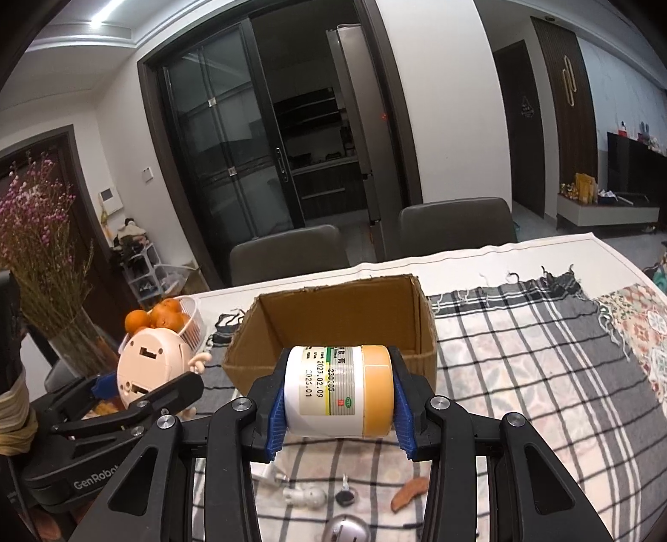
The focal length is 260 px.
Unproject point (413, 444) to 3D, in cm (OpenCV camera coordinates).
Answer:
(2.2, 4.9, 6.0)

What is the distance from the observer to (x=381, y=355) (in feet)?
0.315

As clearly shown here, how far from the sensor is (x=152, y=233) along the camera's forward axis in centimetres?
164.9

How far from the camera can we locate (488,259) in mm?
590

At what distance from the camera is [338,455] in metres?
0.282

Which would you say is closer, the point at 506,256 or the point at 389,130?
the point at 506,256

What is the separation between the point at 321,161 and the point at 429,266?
9.939 feet

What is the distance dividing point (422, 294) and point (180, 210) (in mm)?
1796

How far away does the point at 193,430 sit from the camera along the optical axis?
0.209 feet

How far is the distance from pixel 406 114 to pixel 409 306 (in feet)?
4.065

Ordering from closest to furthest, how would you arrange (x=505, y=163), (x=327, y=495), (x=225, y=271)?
(x=327, y=495) → (x=505, y=163) → (x=225, y=271)

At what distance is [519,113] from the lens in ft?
7.133

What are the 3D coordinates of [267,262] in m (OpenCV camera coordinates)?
(-0.197, -0.027, 0.776)

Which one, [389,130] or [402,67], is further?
[389,130]

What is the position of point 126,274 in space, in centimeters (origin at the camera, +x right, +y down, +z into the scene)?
(-154.9, -0.2, 151.2)

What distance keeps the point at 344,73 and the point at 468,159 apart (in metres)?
0.908

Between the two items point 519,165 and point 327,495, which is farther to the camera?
point 519,165

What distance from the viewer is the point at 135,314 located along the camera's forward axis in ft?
1.801

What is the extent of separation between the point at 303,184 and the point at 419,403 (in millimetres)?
3553

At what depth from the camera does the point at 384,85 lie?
120.4 cm

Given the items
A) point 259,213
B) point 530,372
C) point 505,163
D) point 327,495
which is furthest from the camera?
point 259,213

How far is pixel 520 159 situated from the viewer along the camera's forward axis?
2489 mm

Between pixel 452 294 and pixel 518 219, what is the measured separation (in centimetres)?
272.2
